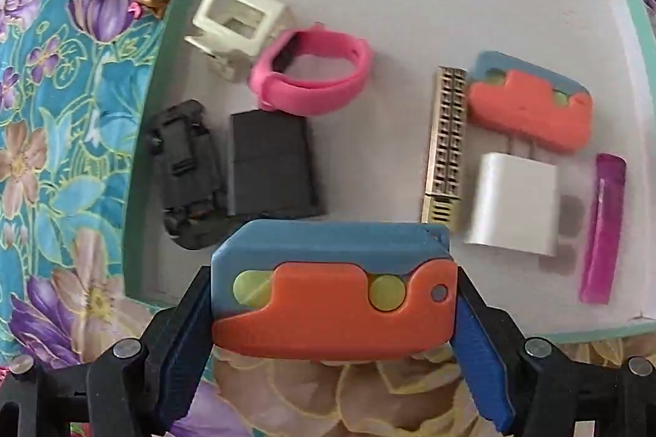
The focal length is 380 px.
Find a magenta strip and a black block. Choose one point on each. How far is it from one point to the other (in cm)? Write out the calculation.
Magenta strip: pixel (604, 226), depth ≈ 16.3 cm
Black block: pixel (271, 164), depth ≈ 16.9 cm
Gap across the image ≈ 17.5 cm
Depth gap = 16.9 - 16.3 = 0.6 cm
Distance = sqrt(gap across the image^2 + depth gap^2) = sqrt(17.5^2 + 0.6^2) = 17.5 cm
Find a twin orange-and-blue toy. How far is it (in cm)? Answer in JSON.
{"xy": [531, 108], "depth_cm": 16.8}
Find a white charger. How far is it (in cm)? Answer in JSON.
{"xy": [513, 204], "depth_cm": 15.4}
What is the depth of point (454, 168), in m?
0.17
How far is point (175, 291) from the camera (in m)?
0.19
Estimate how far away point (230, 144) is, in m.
0.17
